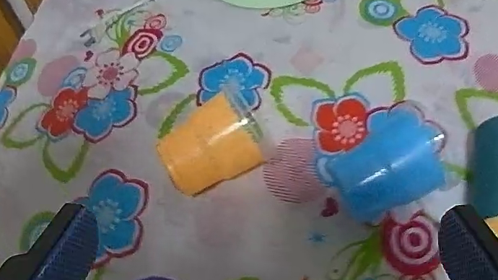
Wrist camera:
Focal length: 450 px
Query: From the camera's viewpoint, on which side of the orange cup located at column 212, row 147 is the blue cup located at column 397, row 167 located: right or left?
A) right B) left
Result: A) right
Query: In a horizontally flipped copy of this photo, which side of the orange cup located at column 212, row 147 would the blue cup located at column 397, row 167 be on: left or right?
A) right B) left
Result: B) left
